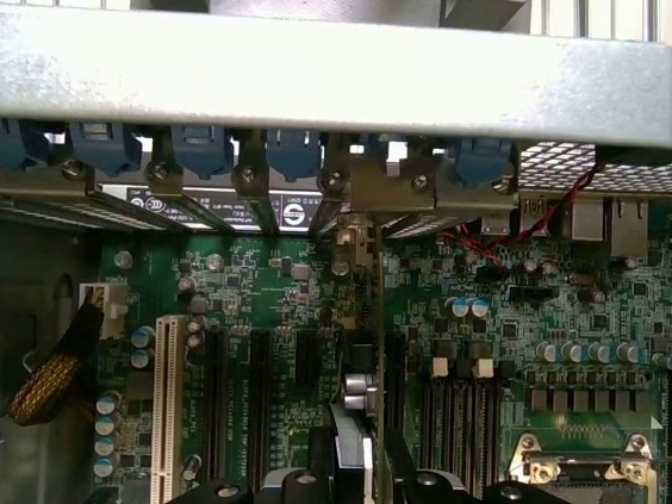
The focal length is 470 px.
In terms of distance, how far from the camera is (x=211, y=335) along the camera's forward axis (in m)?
0.208

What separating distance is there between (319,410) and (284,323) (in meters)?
0.044

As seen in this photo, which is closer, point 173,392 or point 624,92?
point 624,92

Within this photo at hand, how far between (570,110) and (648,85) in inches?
0.53

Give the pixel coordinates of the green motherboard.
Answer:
(273, 280)

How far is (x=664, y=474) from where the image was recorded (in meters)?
0.232

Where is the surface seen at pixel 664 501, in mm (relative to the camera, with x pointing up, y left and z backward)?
(-123, -162, -232)

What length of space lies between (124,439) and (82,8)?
0.634ft

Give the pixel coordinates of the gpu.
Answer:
[348, 437]

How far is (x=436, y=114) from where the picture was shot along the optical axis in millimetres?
73

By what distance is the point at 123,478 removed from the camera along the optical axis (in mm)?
205

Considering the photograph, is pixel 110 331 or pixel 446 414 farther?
pixel 446 414

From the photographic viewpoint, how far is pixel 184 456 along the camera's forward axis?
8.23 inches

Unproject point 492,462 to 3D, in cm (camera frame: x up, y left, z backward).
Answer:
(-10.0, -7.4, -22.2)

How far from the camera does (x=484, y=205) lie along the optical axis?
0.381 feet

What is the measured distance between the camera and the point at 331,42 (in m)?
0.071

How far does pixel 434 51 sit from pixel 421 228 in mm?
88

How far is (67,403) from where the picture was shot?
19.4cm

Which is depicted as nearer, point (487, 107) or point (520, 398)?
point (487, 107)
